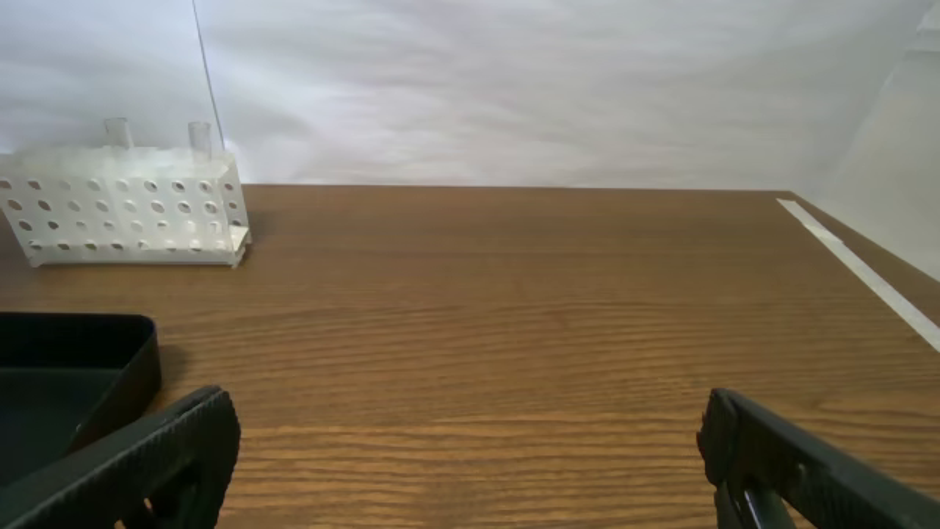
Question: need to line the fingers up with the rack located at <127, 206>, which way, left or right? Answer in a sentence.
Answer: I'd say left.

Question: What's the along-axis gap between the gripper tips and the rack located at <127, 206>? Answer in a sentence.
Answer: I'd say 308 millimeters.

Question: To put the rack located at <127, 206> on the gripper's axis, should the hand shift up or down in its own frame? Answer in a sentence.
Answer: Move down.

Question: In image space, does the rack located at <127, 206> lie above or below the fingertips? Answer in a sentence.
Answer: The rack located at <127, 206> appears above the fingertips in the photo.

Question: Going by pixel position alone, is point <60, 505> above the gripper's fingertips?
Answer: No.

